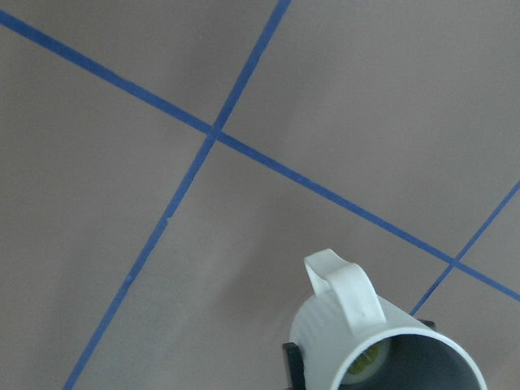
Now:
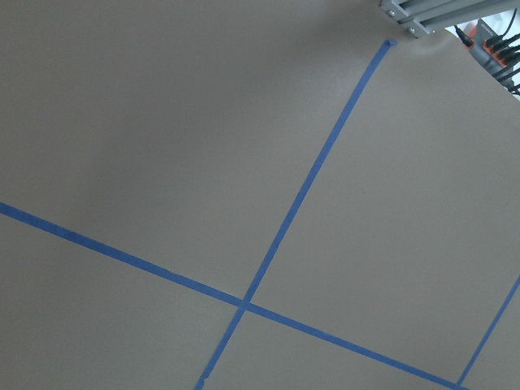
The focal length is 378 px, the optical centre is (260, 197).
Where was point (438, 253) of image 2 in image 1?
[451, 113]
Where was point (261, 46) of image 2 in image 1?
out of view
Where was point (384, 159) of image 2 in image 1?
out of view
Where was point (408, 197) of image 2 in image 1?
[425, 35]
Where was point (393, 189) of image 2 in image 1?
[408, 21]
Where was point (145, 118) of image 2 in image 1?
out of view
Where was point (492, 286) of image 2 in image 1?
[507, 163]
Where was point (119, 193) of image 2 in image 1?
out of view
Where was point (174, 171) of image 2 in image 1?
out of view
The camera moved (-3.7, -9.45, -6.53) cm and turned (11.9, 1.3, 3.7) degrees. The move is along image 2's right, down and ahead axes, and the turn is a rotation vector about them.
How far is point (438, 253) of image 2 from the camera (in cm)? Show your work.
Match in image 1: (451, 113)
Lens distortion: small
Without the rotation = (451, 113) rotated by (-11.9, -1.3, -3.7) degrees = (432, 182)
Shift in y = 182 − 253 = -71 px
Pixels from centre = 182 − 197 = -15 px
Depth = (focal length × move down − pixels from centre × move ahead) ÷ shift = (378 × (-9.45) − (-15) × (-6.53)) ÷ (-71) = (-3572.1 − 97.95) ÷ (-71) = -3670.05 ÷ (-71) = 51.7 cm
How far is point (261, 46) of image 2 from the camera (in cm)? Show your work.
Match in image 1: out of view, so can't triangulate
Depth ≈ 39.4 cm
